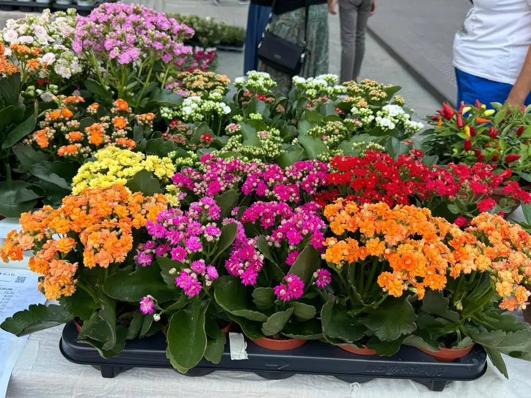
Of the orange flower cluster at (91,136) and the surface at (432,273), the more distant from the viewpoint is the orange flower cluster at (91,136).
The distance between the lens and the potted kalanchoe plant at (189,279) is 83.1cm.
From the viewpoint of this photo, the terracotta pot at (448,353) is 88.7cm away.
Between the orange flower cluster at (91,136) and the potted kalanchoe plant at (189,279), the distance is 38.5cm.
The orange plastic pot at (279,344) sits 89.1cm from the camera.
Between the terracotta pot at (448,353) and the orange plastic pot at (279,344), the distance is 22.4cm.
